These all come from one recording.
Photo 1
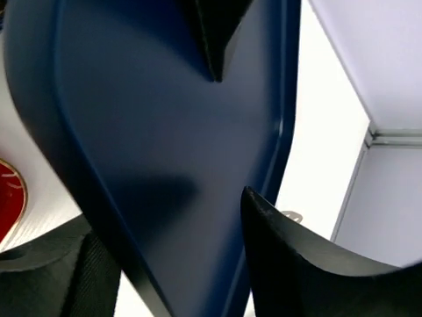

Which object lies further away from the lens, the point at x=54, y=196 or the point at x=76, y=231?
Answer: Looks like the point at x=54, y=196.
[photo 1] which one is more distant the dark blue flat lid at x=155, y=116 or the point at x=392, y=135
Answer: Probably the point at x=392, y=135.
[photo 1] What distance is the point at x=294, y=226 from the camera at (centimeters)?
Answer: It's roughly 10 cm from the lens.
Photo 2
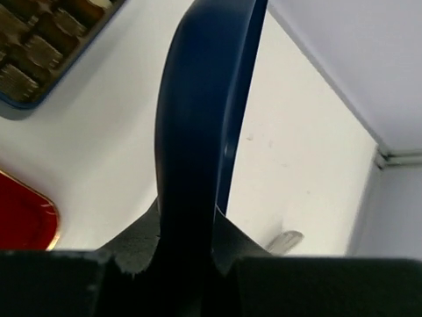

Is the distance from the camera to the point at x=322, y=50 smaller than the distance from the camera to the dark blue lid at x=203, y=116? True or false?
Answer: false
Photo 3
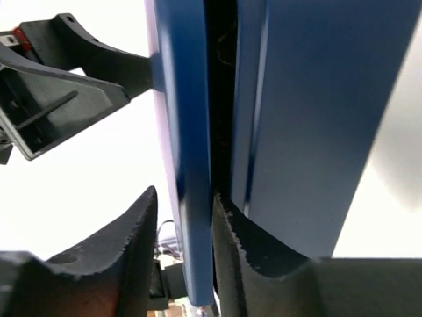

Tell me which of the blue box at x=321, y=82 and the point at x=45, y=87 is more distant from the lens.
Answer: The farther one is the point at x=45, y=87.
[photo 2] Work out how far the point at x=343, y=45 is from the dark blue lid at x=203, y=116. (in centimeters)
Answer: 60 cm
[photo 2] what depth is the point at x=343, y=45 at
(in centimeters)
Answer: Close to 59 cm.
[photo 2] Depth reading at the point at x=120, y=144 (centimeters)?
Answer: 38 cm.
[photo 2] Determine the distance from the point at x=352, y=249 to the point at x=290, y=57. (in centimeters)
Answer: ~36 cm
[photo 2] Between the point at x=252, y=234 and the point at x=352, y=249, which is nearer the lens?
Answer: The point at x=252, y=234 is the nearer one.
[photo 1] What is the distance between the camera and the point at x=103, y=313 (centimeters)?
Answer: I'd say 10 cm.
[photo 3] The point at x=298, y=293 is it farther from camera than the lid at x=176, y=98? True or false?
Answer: false
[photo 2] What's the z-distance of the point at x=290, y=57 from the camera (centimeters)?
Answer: That's 57 cm.
